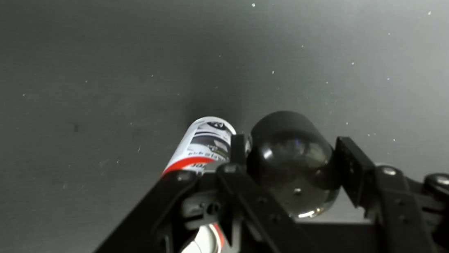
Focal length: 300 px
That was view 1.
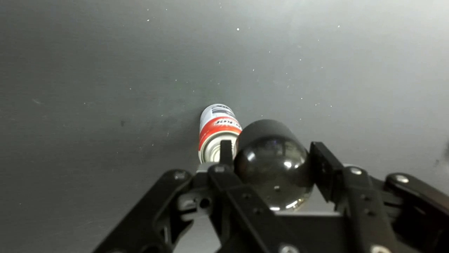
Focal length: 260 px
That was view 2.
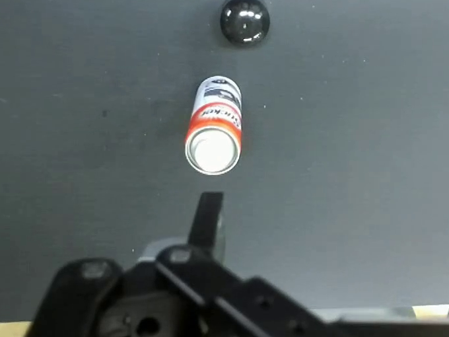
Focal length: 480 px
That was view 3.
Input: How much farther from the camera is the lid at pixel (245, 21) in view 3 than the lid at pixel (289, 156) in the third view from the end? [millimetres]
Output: 341 mm
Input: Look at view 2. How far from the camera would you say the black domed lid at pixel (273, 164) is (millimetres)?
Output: 149 mm
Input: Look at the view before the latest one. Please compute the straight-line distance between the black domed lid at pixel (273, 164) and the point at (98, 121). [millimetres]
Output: 309 mm
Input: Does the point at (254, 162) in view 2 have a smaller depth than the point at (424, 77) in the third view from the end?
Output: yes
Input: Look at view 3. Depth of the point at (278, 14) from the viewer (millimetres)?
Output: 531 mm
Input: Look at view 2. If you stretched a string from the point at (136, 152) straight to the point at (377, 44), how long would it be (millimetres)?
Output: 391 mm
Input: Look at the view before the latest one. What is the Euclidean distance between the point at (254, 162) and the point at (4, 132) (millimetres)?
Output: 393 mm
